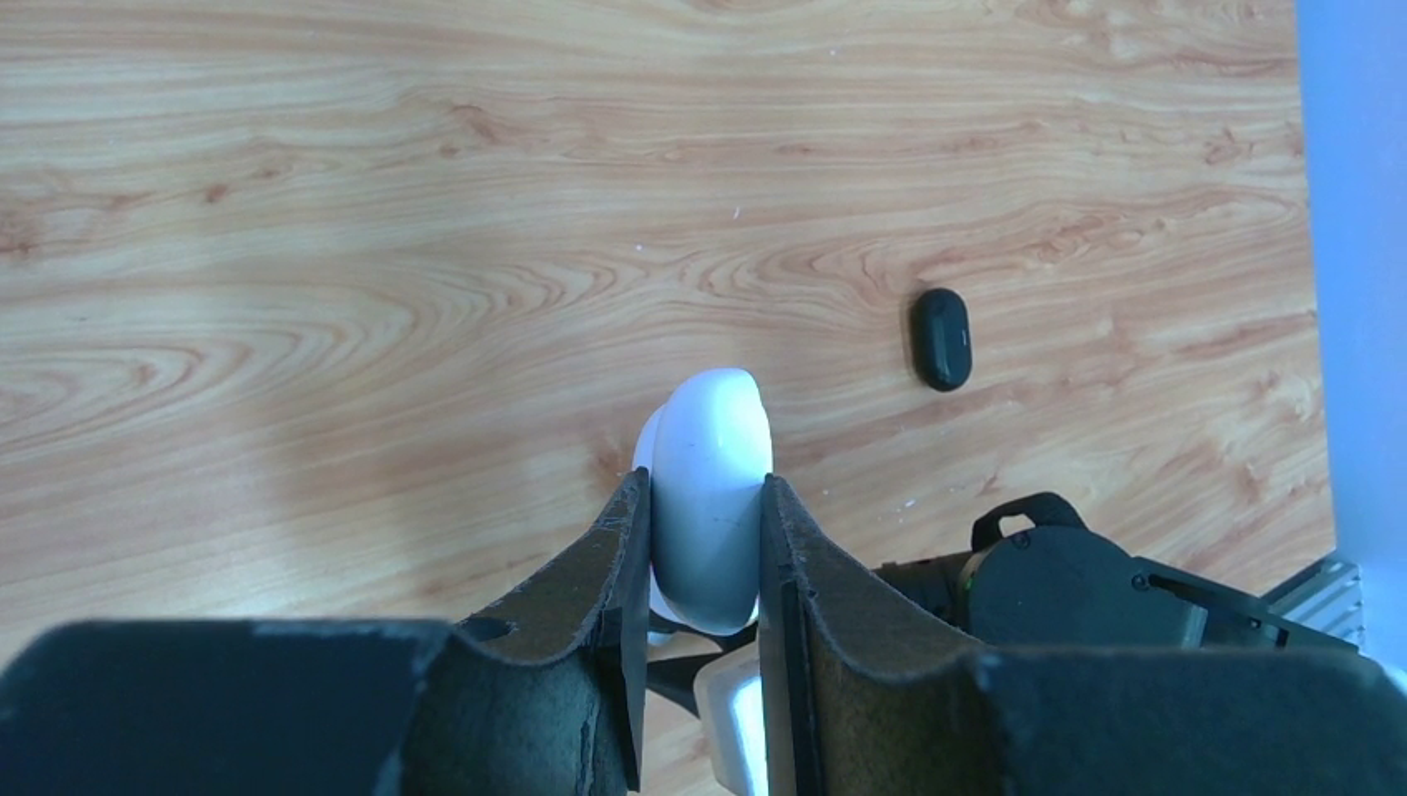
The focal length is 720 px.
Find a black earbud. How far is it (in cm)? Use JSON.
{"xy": [939, 339], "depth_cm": 45.6}
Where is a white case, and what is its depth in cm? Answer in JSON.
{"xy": [712, 448], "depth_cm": 13.5}
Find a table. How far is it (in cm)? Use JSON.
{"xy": [332, 249], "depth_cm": 31.2}
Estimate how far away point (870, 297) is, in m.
0.456
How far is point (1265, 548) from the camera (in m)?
0.696
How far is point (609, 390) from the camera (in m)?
0.374
